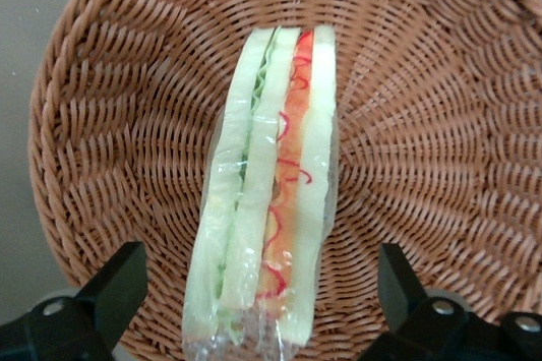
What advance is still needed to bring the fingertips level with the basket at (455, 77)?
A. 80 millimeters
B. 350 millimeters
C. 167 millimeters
A. 80 millimeters
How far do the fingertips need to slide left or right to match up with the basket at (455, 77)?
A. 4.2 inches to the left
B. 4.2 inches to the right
B. 4.2 inches to the right
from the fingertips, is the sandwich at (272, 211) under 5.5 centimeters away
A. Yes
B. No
A. Yes
